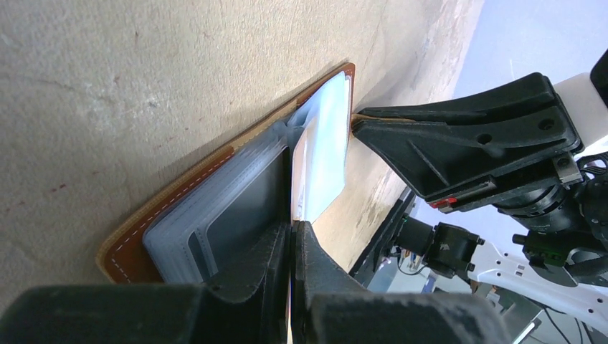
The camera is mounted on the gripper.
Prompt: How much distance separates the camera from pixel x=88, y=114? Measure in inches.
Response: 3.0

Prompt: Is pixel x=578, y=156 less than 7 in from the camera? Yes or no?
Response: no

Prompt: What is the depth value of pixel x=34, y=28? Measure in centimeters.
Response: 6.1

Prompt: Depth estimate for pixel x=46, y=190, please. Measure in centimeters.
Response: 7.4

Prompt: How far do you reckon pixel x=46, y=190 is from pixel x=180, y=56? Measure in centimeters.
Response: 4.9

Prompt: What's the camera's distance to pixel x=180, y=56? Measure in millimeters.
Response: 90

